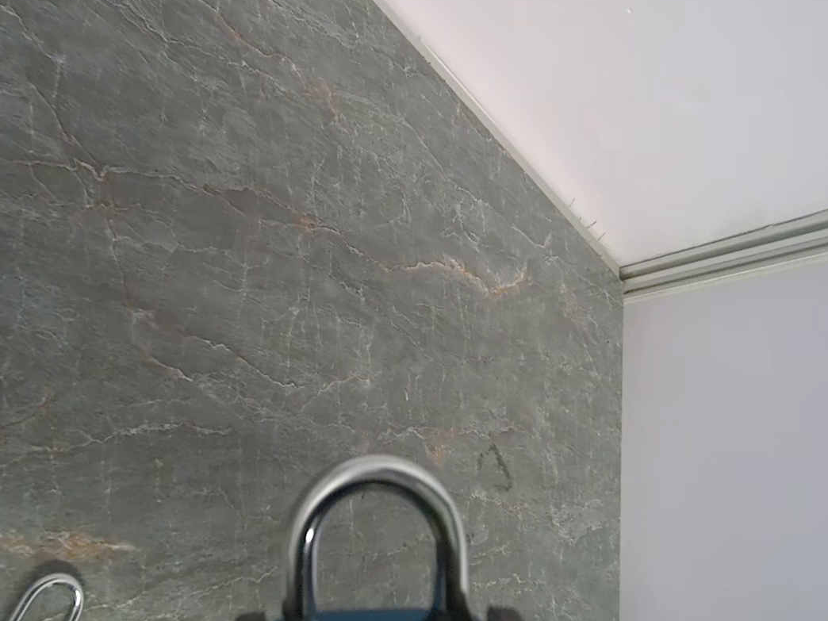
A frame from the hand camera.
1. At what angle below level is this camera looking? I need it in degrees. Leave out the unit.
41
